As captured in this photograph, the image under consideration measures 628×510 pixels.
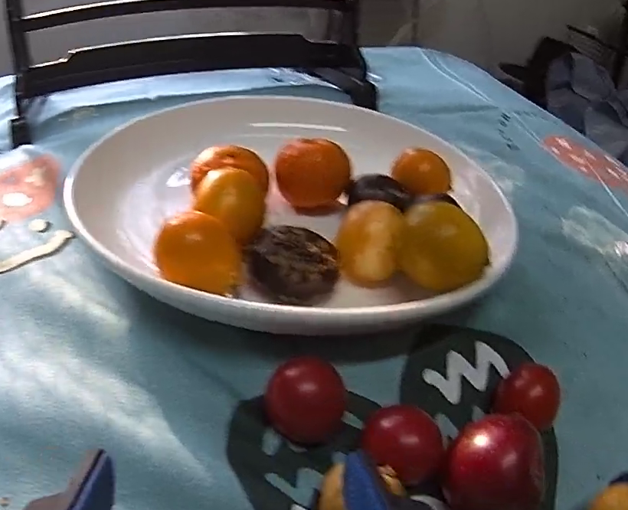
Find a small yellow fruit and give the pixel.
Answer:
(334, 501)

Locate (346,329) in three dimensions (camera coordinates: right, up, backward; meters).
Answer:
(0.013, -0.028, -0.178)

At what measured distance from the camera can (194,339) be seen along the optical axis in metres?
0.194

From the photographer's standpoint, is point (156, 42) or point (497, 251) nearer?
point (497, 251)

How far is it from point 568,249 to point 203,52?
15.03 inches

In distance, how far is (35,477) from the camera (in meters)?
0.131

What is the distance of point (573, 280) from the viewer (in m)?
0.279

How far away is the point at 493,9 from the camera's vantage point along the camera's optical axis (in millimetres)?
1203

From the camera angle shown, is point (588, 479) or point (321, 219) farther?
point (321, 219)

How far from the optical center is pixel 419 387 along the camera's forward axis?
7.51 inches

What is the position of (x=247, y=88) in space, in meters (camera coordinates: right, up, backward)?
(-0.065, 0.184, -0.491)

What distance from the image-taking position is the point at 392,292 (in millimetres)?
226

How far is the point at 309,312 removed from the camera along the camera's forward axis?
166 millimetres

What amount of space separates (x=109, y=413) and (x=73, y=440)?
0.057ft

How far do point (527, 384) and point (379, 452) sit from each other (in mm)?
71

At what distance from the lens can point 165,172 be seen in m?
0.297

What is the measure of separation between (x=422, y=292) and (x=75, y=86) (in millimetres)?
388

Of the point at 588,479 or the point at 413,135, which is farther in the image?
the point at 413,135

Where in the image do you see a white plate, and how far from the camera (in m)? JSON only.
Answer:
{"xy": [104, 217], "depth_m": 0.236}

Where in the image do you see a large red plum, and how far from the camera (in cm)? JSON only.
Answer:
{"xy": [494, 468], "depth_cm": 13.2}
